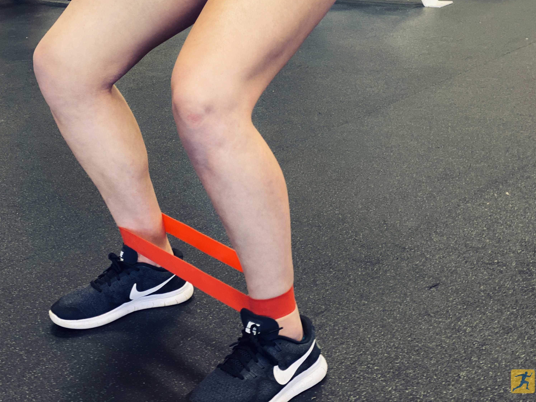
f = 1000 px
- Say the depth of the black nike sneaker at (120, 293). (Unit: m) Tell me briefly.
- 1.91 metres from the camera.
